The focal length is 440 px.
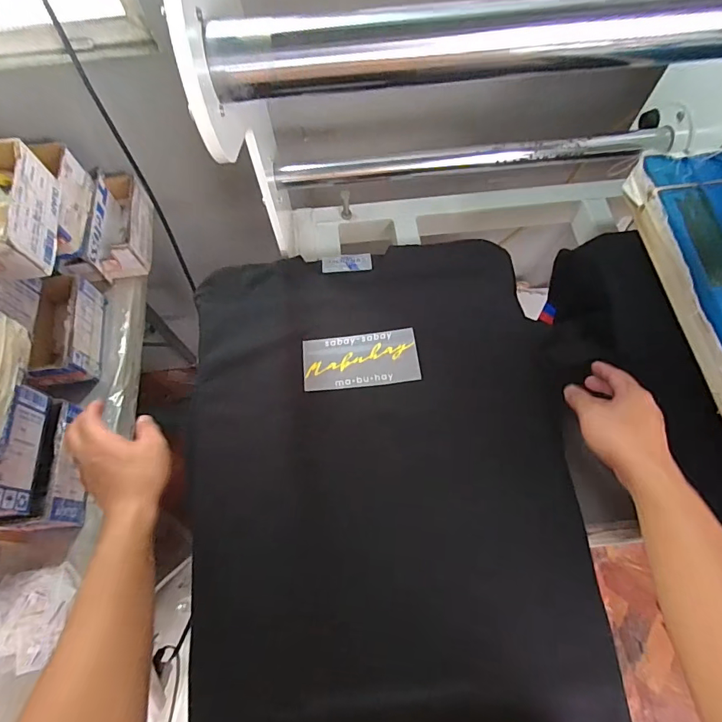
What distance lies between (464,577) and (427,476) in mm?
109

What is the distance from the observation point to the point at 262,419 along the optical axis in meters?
0.51

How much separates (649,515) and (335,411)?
1.074 ft

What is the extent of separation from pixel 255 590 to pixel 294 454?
0.462ft

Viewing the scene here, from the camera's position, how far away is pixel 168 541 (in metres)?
0.77

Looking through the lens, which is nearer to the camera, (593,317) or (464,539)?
(464,539)

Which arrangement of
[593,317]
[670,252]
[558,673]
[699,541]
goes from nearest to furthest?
[699,541]
[558,673]
[670,252]
[593,317]

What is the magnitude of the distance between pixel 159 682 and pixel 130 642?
44.8 cm

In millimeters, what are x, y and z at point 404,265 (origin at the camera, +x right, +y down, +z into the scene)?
(63, -136, 623)

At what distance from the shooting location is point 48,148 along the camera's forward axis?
65.5 cm

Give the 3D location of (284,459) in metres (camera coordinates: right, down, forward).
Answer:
(-0.087, 0.112, 0.493)

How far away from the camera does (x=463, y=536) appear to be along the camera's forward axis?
47.4 cm

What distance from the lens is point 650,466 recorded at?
15.44 inches

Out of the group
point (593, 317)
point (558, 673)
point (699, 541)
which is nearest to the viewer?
point (699, 541)

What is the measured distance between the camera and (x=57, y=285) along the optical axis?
721 mm

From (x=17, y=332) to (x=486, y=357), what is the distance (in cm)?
56.3

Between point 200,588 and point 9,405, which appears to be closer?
point 200,588

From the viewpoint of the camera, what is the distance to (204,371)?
540 mm

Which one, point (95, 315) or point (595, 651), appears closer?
point (595, 651)

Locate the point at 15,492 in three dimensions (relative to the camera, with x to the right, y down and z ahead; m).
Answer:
(-0.408, 0.156, 0.514)

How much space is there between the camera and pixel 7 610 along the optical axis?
0.56m

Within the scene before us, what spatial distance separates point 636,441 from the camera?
0.41 meters

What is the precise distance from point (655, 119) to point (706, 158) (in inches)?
7.97
